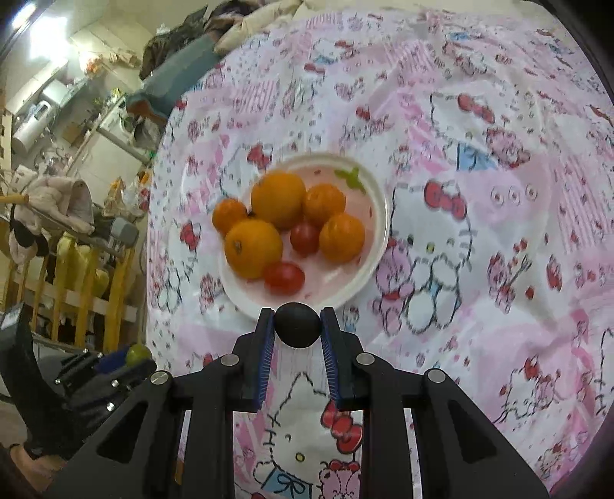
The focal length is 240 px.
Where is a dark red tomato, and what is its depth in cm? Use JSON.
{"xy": [284, 278], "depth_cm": 22.3}
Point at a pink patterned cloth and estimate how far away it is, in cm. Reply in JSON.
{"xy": [480, 122], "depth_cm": 17.8}
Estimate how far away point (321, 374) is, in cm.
19.0
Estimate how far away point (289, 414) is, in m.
0.18
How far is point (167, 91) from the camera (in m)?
0.38
